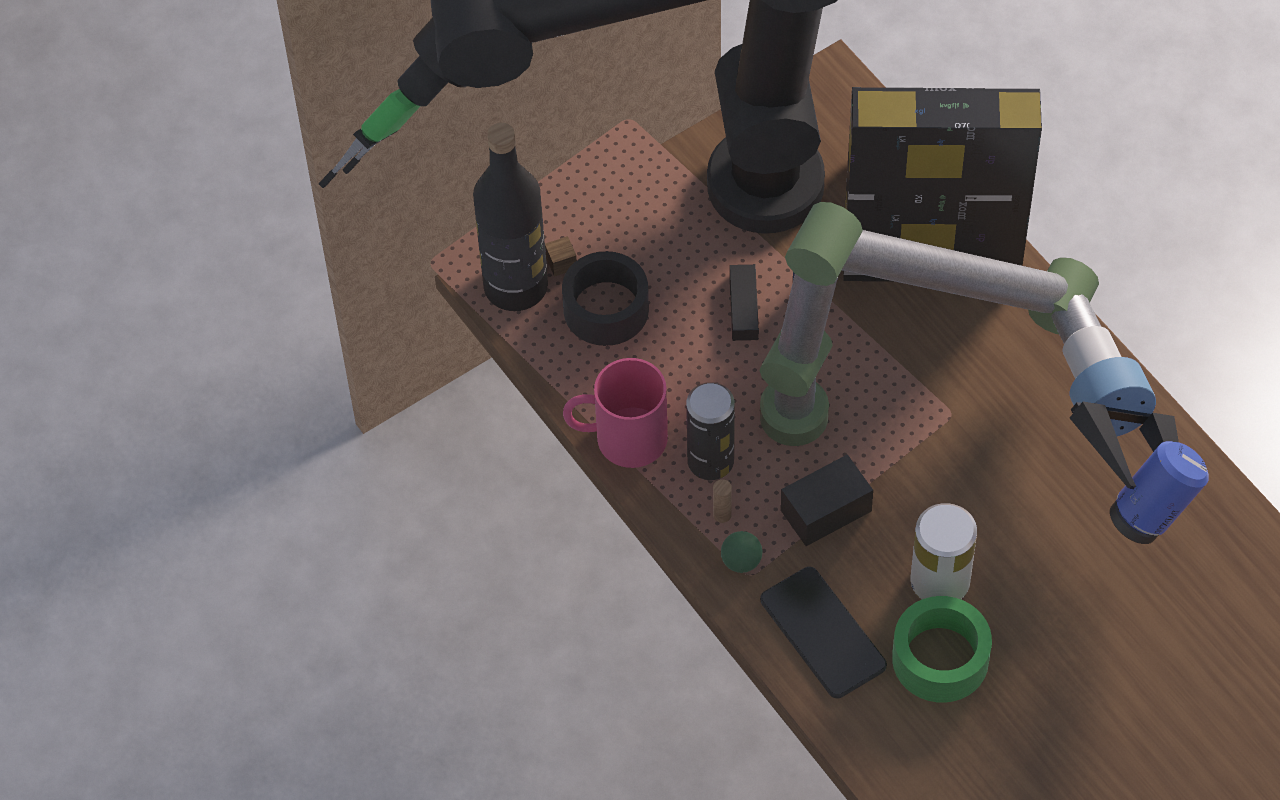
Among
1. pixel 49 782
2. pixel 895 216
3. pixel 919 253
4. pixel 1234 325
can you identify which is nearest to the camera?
pixel 919 253

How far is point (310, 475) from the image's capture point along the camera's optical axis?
14.946 feet

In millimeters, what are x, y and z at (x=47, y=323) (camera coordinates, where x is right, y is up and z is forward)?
(-849, 110, 4695)

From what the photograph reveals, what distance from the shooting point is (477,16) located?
3618mm

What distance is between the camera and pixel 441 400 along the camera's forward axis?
4.614 meters

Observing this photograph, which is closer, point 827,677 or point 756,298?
point 827,677

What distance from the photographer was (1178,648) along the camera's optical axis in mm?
3583

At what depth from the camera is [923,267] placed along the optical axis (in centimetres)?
349.0

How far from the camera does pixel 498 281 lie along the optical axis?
3.779 m

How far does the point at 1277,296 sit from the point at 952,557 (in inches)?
52.41

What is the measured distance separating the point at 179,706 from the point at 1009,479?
4.185ft

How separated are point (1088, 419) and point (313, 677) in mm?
1315

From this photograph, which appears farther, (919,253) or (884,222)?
(884,222)

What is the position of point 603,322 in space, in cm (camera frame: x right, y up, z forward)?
(-4.2, 8.9, 375.9)

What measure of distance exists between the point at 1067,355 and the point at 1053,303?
6.3 centimetres

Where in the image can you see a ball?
(741, 551)

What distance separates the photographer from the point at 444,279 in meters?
3.852

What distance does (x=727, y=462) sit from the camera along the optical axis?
3.680 meters
